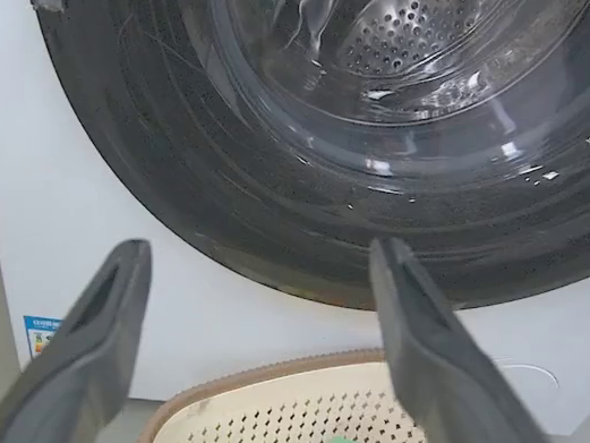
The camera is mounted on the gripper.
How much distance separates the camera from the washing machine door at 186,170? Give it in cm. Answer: Estimated at 38.6 cm.
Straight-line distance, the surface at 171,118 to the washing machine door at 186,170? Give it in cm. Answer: It comes to 3.8 cm.
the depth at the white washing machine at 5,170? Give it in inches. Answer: About 16.3 in from the camera.
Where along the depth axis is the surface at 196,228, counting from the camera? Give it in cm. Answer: 40.9 cm, roughly.
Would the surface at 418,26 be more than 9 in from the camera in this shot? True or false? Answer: True
